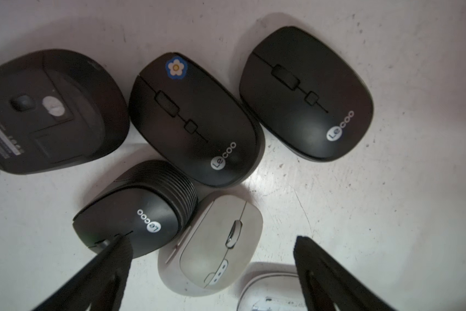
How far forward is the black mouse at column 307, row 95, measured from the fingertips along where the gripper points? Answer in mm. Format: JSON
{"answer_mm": 50}
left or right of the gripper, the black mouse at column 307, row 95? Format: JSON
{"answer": "right"}
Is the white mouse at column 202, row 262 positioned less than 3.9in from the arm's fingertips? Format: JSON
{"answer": true}
